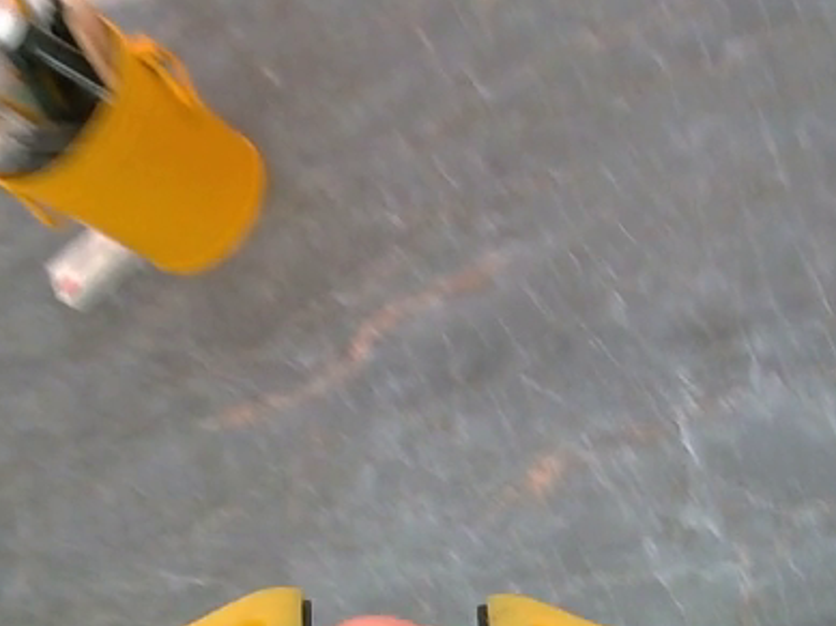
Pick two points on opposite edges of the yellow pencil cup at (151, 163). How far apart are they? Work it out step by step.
True size ~ 8.5 cm
Edges: (102, 233), (198, 98)
Size in the image = sqrt((198 - 102)**2 + (233 - 98)**2) = 166 px
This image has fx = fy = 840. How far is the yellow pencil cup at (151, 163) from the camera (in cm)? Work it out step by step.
Depth = focal length * true size / size in the image = 840 * 8.5 / 166 = 43.0 cm
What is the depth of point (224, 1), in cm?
54.9
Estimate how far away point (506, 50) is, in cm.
43.6
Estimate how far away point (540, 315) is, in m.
0.379
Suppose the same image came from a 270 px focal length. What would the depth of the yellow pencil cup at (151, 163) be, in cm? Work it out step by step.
Depth = focal length * true size / size in the image = 270 * 8.5 / 166 = 13.8 cm
